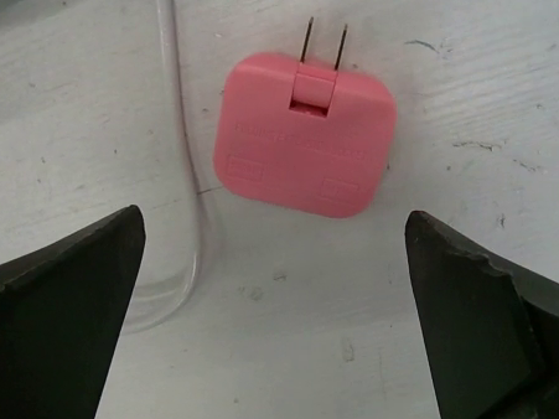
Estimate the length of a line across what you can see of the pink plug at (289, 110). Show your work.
Real span ≈ 6.6 cm
Edge pixels: (223, 95), (394, 135)
Span in the image = √((394 - 223)² + (135 - 95)²) = 176 px
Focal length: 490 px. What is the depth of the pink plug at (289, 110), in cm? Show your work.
Depth = focal length · real span / span in the image = 490 · 6.6 / 176 = 18.4 cm
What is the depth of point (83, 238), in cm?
11.7
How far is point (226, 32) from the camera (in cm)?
18.9
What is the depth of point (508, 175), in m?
0.197
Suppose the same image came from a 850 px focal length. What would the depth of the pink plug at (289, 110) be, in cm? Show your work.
Depth = focal length · real span / span in the image = 850 · 6.6 / 176 = 31.9 cm
